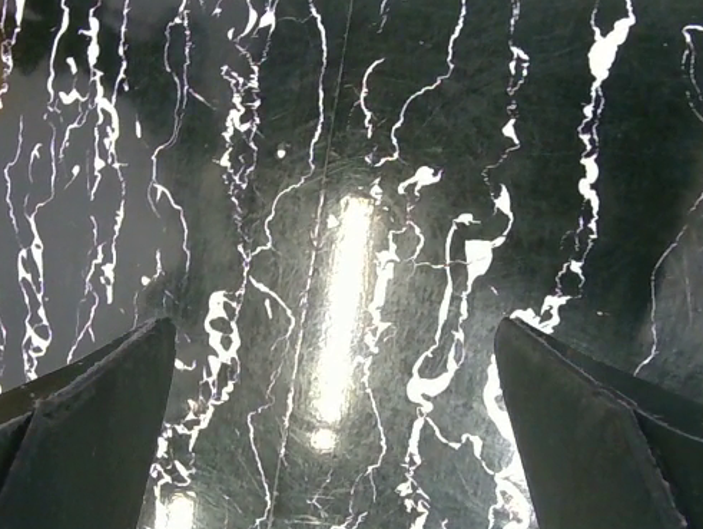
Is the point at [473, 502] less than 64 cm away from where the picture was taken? Yes.
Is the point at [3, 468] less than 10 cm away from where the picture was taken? Yes.
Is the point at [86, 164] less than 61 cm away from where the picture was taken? Yes.
